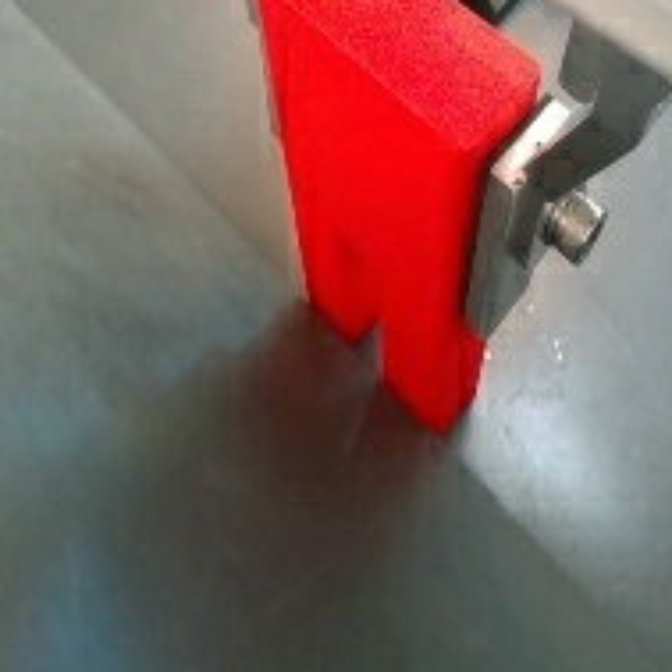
Input: distance from camera to the spot at (474, 552) (m)? Leave out the unit.
Output: 0.140
Input: The spot at (563, 424) and the spot at (208, 122): distance (m)? Leave out the unit.
Output: 0.178
Input: What depth would a depth sensor at the camera report for the spot at (1, 300) (m)? Leave out the unit.
Output: 0.123
Input: How far are the spot at (304, 389) and the spot at (474, 552) from each other (m)? Leave out the unit.
Output: 0.055
